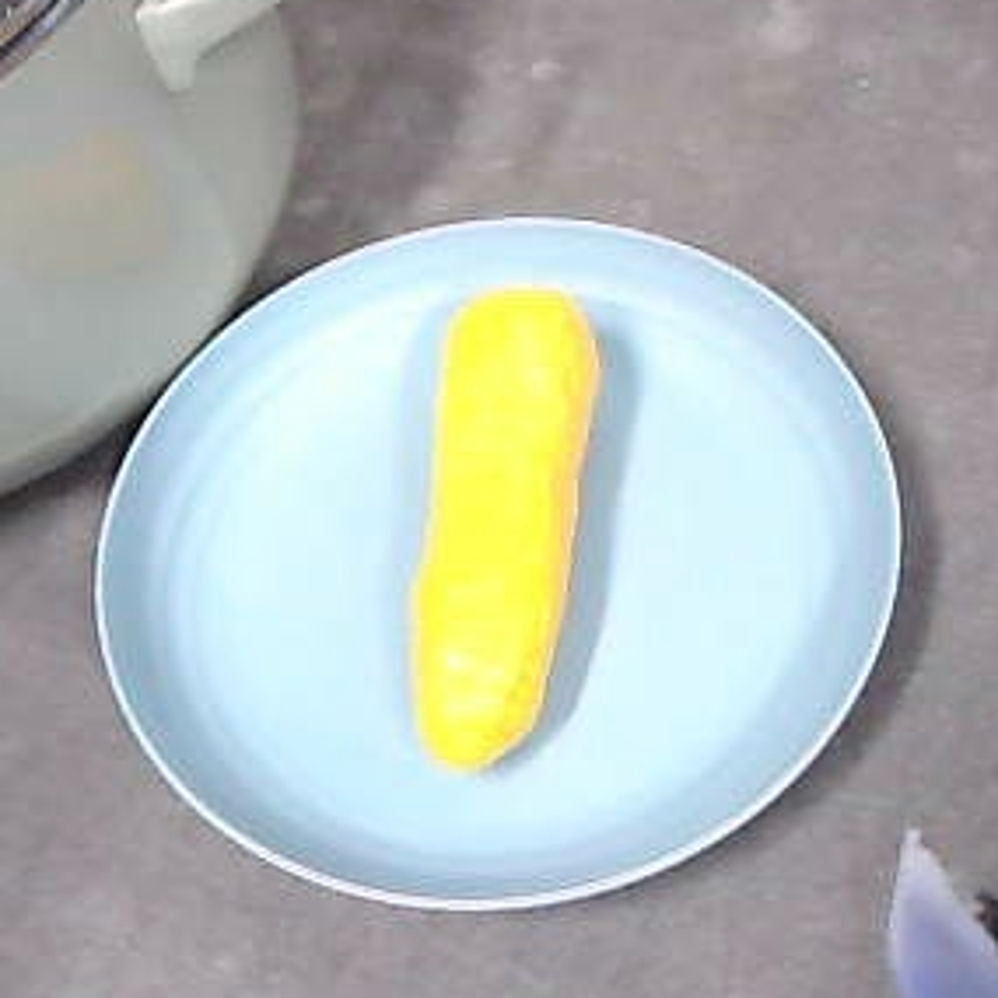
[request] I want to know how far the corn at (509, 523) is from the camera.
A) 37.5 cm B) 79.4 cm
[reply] A
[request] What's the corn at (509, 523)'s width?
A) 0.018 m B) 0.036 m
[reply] B
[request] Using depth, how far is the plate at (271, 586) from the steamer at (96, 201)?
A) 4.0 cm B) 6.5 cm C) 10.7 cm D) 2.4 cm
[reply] C
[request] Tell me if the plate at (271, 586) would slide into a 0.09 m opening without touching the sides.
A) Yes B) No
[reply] B
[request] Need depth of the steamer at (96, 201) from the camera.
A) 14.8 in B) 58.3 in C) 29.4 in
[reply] A
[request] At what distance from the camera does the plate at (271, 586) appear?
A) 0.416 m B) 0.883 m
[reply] A
